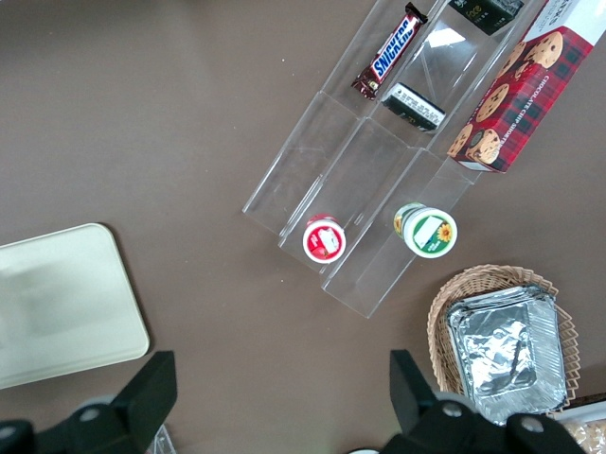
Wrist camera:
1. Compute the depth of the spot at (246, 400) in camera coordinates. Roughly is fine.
~662 mm.
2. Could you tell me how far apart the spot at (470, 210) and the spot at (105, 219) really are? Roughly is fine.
~586 mm.
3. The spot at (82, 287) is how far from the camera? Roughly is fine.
~634 mm.
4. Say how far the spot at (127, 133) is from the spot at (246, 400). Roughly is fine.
~489 mm.
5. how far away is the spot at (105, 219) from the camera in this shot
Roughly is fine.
~613 mm.
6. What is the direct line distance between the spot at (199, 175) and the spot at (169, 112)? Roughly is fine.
~105 mm.
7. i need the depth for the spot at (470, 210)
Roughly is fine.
~598 mm.
